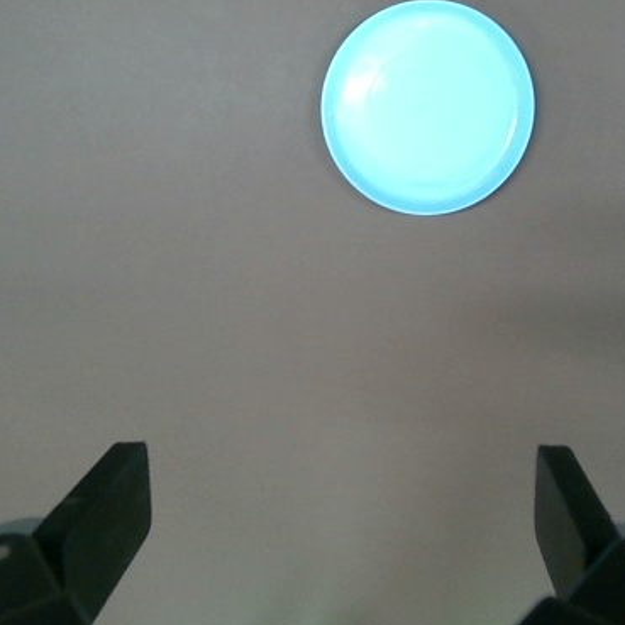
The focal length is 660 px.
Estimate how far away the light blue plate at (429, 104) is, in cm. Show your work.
Physical size ≈ 18.5 cm
Opposite edges: (428, 0), (428, 214)
Apparent size = 214 - 0 = 214 px
Depth = focal length × physical size / apparent size = 660 × 18.5 / 214 = 57.1 cm
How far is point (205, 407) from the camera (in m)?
0.657
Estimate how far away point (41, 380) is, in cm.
66.9
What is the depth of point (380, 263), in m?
0.617
